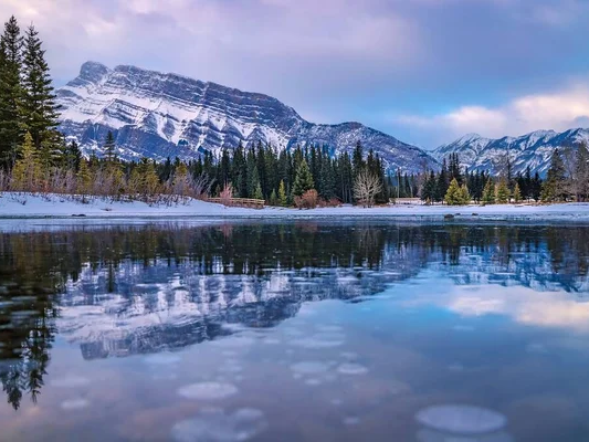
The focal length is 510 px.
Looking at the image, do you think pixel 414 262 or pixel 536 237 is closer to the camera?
pixel 414 262

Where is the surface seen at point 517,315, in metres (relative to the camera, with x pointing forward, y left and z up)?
(5.95, -2.58, -1.09)

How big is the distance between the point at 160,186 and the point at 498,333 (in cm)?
4832

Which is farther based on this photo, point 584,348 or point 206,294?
point 206,294

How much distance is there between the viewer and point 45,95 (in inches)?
1853

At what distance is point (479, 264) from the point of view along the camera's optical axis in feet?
34.6

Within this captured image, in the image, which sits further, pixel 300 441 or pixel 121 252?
pixel 121 252

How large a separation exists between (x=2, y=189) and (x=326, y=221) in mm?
24044

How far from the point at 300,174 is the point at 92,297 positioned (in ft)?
239

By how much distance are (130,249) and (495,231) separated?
15.2m

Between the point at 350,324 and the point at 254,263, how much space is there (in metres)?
5.32

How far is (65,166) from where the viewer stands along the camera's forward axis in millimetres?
51739

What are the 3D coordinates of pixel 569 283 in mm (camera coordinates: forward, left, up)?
(8075, -4308, -979)

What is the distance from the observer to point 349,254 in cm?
1237

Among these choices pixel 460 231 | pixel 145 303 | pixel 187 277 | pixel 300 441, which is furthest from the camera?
pixel 460 231

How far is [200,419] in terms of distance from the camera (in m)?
3.15

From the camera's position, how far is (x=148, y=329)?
5.25 m

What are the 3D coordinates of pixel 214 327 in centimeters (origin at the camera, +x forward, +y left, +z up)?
(536, 84, -113)

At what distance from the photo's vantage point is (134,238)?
17165 millimetres

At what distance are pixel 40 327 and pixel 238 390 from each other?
9.12ft

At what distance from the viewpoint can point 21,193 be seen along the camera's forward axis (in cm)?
3753

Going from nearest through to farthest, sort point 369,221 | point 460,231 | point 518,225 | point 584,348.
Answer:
point 584,348 < point 460,231 < point 518,225 < point 369,221

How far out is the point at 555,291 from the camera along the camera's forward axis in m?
7.45
